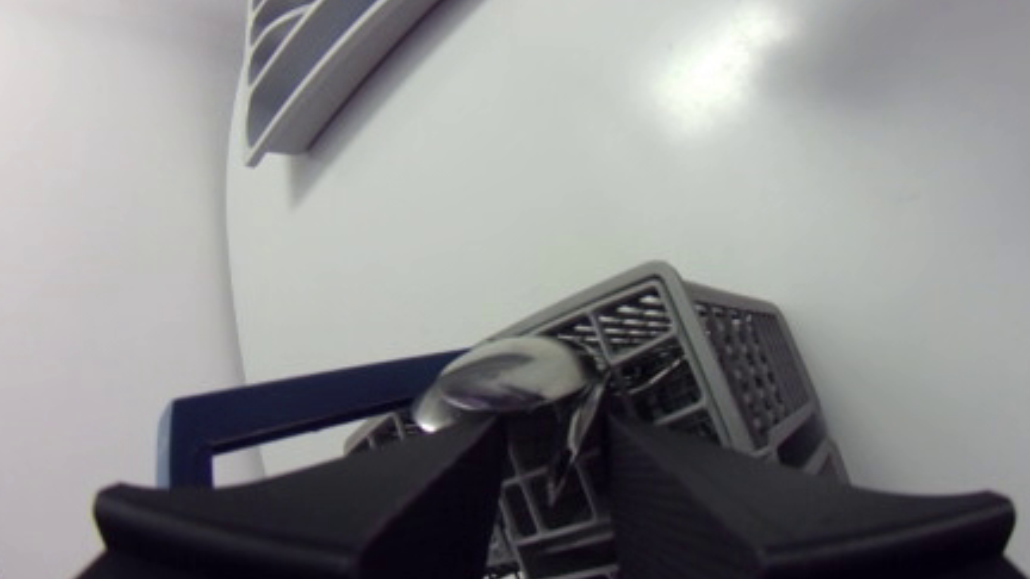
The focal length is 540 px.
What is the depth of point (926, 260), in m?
0.18
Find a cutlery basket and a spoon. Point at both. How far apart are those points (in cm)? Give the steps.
Cutlery basket: pixel (702, 351), depth ≈ 11.4 cm
Spoon: pixel (506, 387), depth ≈ 10.9 cm
Difference across the image ≈ 4.2 cm
Depth difference = 11.4 − 10.9 = 0.5 cm
Distance = √(difference across the image² + depth difference²) = √(4.2² + 0.5²) = 4.2 cm
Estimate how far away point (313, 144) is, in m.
0.46
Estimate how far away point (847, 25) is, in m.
0.20
